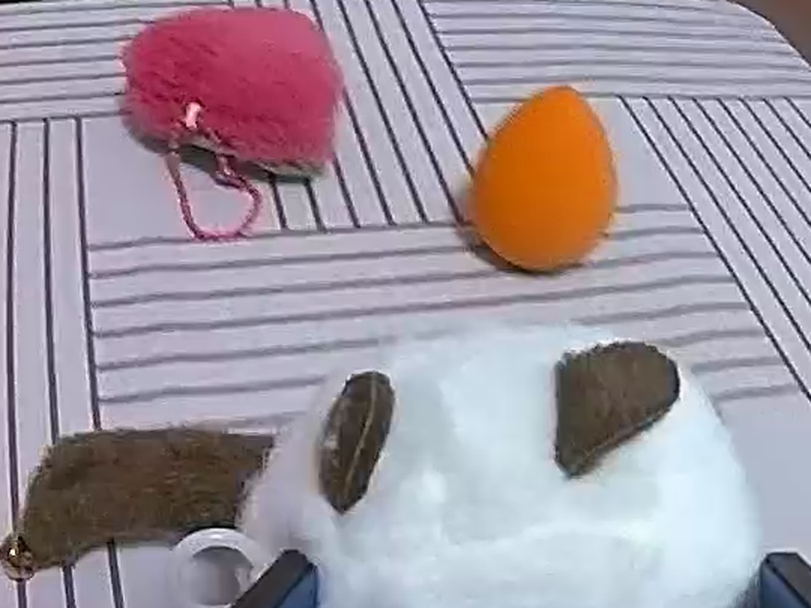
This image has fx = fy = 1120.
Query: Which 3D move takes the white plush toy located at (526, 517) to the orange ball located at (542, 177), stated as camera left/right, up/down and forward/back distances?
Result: right 4 millimetres, up 62 millimetres, forward 149 millimetres
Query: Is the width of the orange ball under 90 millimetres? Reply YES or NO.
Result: YES
